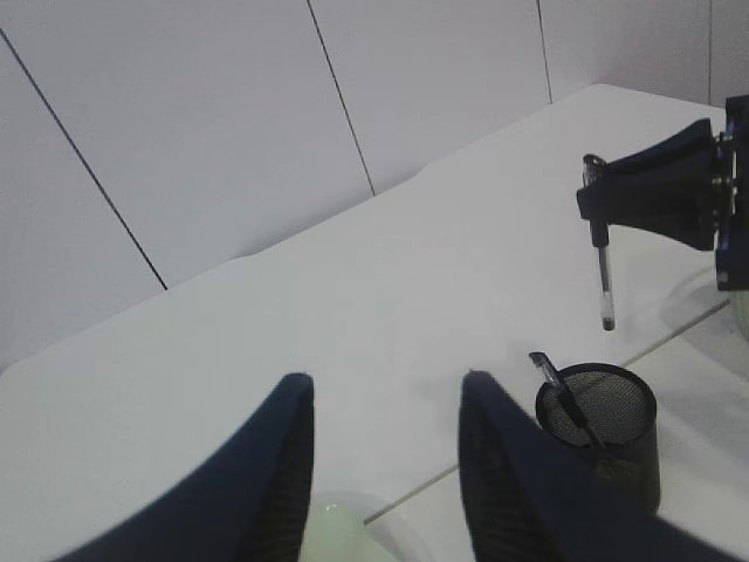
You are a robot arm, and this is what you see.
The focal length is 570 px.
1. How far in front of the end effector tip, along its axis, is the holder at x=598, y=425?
The holder at x=598, y=425: 275 millimeters.
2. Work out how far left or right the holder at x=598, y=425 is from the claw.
169 millimeters to the right, approximately.
